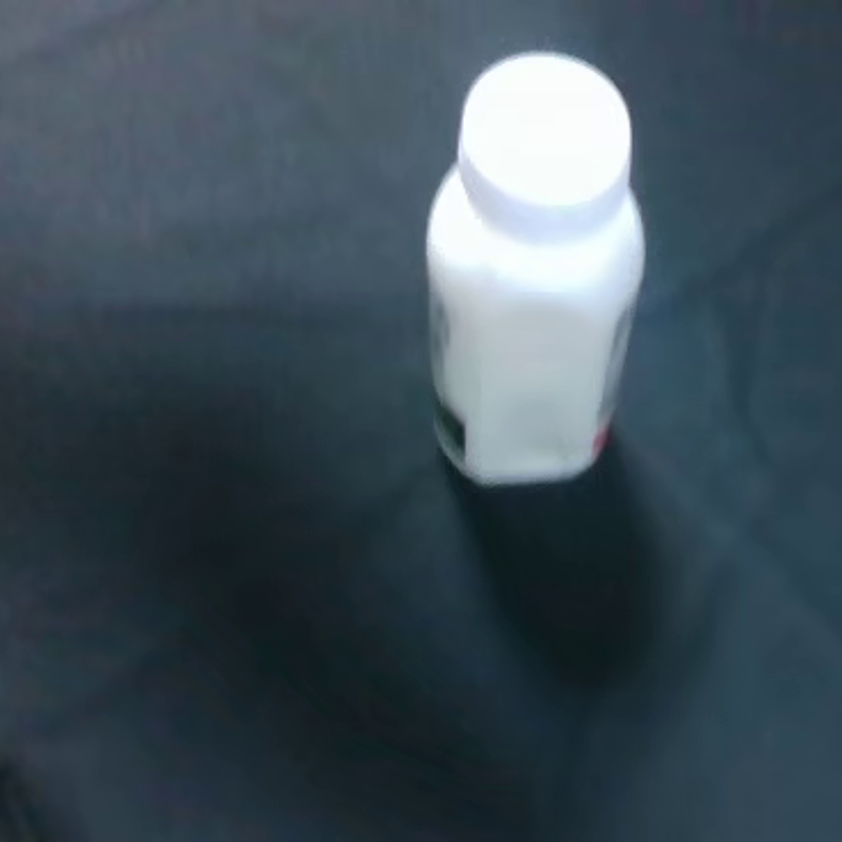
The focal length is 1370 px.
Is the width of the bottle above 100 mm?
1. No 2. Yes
1
